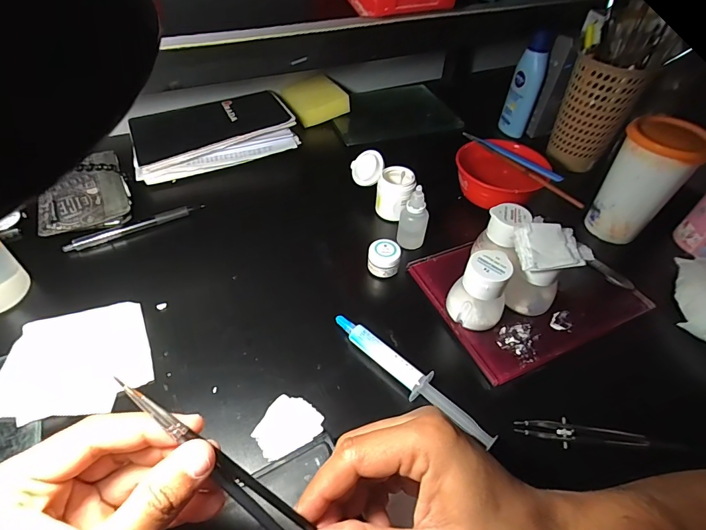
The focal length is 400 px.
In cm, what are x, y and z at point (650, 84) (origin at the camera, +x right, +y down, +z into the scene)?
(35.7, -21.6, 47.7)

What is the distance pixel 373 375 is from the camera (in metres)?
0.340

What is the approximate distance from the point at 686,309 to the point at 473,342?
212mm

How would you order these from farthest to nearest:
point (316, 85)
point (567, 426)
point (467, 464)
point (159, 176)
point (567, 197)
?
1. point (316, 85)
2. point (159, 176)
3. point (567, 197)
4. point (567, 426)
5. point (467, 464)

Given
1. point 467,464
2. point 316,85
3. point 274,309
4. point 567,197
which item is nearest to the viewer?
point 467,464

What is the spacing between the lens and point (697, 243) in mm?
425

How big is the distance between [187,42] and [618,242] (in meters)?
0.498

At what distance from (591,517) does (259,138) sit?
0.513 m

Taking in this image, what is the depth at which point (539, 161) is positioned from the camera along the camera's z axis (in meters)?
0.474

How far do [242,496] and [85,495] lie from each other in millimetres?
76

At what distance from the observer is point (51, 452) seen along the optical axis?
17.4 centimetres

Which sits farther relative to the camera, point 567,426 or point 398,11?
point 398,11

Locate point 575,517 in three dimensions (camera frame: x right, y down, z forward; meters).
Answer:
(0.113, 0.128, 0.202)

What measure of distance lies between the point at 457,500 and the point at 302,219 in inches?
14.69

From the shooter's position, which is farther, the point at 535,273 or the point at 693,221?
the point at 693,221

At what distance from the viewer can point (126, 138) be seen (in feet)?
1.803

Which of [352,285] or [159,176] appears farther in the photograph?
[159,176]

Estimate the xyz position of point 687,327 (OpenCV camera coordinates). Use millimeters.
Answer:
(314, 59, 372)

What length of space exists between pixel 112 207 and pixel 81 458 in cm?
33.4

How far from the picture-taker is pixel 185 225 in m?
0.461

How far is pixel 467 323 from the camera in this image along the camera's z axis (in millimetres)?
359

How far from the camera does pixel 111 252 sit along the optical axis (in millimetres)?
431

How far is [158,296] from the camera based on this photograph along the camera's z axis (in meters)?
0.389
